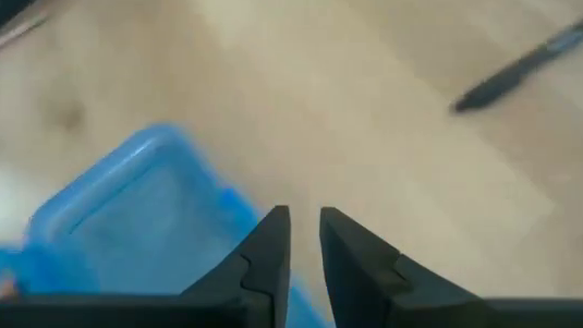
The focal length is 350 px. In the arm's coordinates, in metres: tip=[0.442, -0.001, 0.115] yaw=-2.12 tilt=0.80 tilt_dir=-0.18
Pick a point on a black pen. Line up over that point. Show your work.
Black pen: pixel (498, 85)
Where the gripper would land: (360, 267)
Offset right in the image ≈ 0.095 m
Offset up in the image ≈ 0.106 m
Image right, in the arm's axes = (cos(yaw), sin(yaw)) = (cos(-2.12), sin(-2.12)) = (-0.522, -0.853)
Image up, in the arm's axes = (-sin(yaw), cos(yaw)) = (0.853, -0.522)
Move = offset right × image right + offset up × image up = 0.095 × (-0.522, -0.853) + 0.106 × (0.853, -0.522) = (0.041, -0.136) m
Target = tip + move = (0.442, -0.001) + (0.041, -0.136) = (0.483, -0.137) m
Distance to move = √(0.041² + (-0.136)²) = 0.142 m
Lined up to begin with (within 0.02 m)? 0.142 ≥ 0.02, so no
